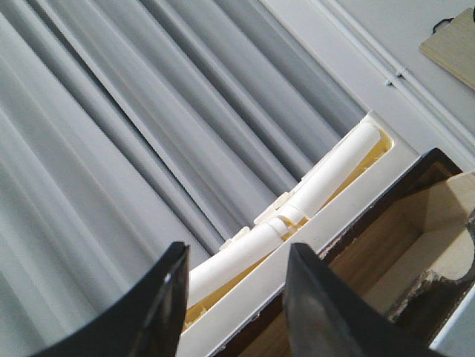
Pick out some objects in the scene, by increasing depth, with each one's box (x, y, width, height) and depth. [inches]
white pipe: [188, 218, 100, 90]; 12.8 in
white pipe: [278, 123, 103, 102]; 14.1 in
white roll: [188, 123, 193, 185]; 14.2 in
gray curtain: [0, 0, 364, 357]; 36.0 in
white pipe: [312, 0, 163, 164]; 40.7 in
wooden board: [419, 8, 56, 81]; 43.2 in

